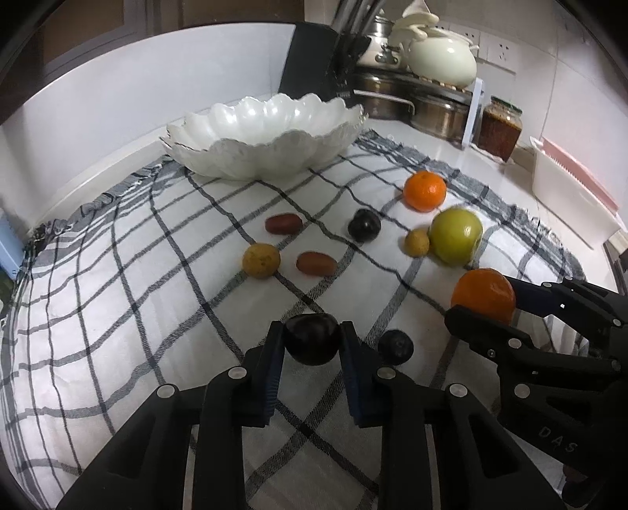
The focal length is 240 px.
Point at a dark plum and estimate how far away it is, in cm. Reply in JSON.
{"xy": [312, 342], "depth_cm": 10.9}
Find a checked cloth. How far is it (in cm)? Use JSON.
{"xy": [118, 314], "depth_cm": 14.9}
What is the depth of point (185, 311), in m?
0.15
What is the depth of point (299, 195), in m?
0.25
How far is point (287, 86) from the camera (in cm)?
38.7
